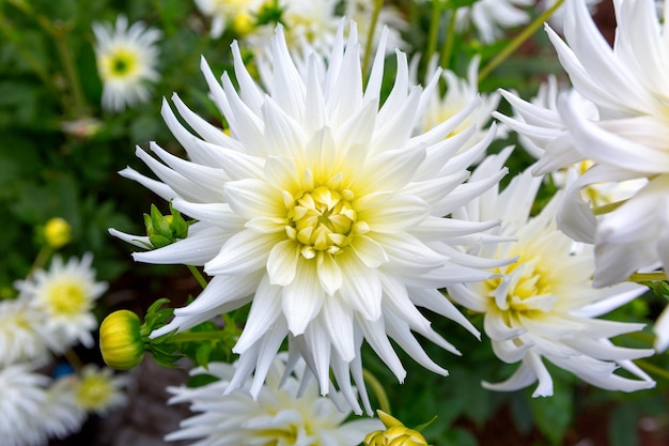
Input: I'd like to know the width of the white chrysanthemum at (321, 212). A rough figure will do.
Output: 0.14 metres
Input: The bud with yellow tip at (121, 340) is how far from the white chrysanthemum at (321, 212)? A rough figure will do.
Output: 0.09 metres
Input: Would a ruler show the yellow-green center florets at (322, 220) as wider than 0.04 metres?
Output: No
